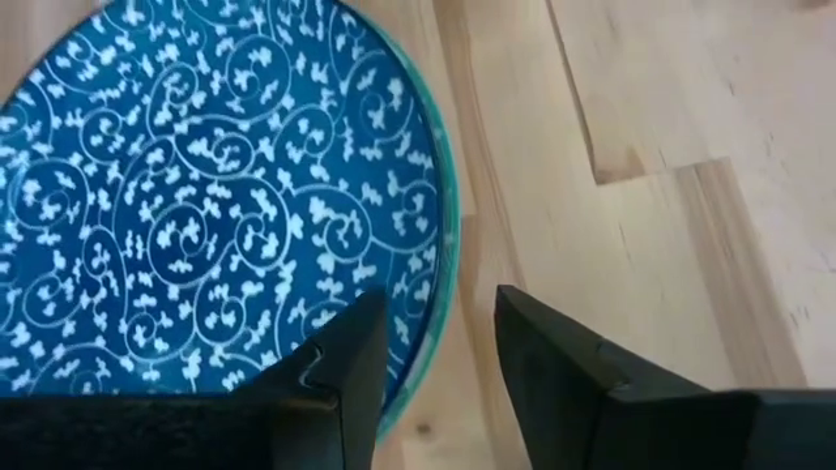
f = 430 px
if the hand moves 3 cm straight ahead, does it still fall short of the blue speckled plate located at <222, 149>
Yes.

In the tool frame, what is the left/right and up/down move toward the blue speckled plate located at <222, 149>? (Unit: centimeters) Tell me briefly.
It's 8.8 cm to the left and 2.7 cm up.

